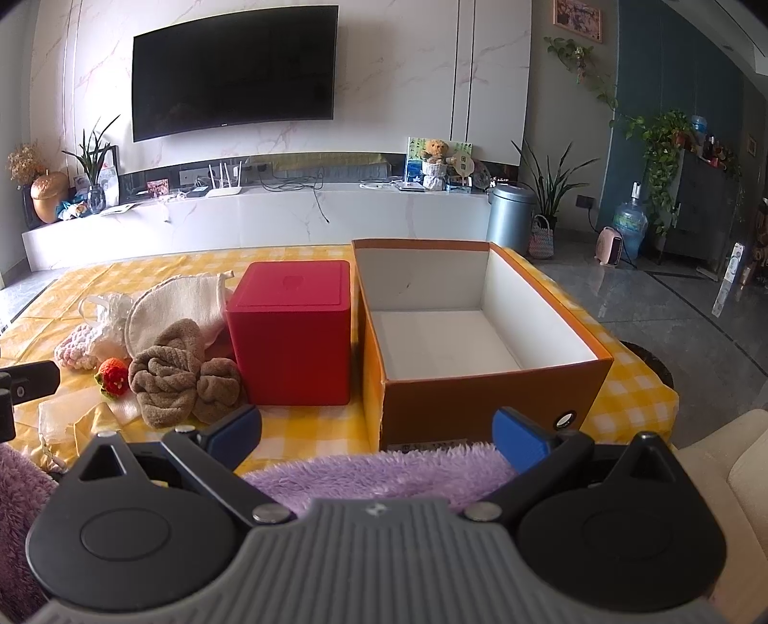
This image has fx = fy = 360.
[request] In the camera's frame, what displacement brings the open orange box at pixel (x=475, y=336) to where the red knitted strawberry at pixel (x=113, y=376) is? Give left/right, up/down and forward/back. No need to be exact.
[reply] 0.45 m to the left / 0.04 m down / 0.18 m back
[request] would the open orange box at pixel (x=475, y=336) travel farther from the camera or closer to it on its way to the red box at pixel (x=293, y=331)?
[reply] Closer
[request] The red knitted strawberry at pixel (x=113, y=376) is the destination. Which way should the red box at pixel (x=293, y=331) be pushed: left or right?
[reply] Left
